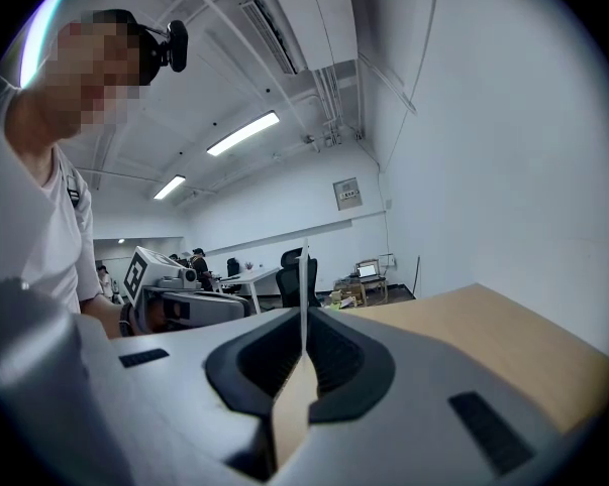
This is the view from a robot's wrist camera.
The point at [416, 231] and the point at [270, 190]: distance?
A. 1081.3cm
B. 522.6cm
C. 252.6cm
C. 252.6cm
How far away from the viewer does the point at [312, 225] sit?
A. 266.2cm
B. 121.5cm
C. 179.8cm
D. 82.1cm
A. 266.2cm
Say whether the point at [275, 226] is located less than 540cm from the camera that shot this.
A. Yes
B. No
A. Yes
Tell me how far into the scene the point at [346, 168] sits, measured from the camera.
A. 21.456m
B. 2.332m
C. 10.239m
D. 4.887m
B. 2.332m
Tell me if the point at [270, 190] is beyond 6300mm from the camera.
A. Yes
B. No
B. No
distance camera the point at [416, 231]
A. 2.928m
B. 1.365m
B. 1.365m
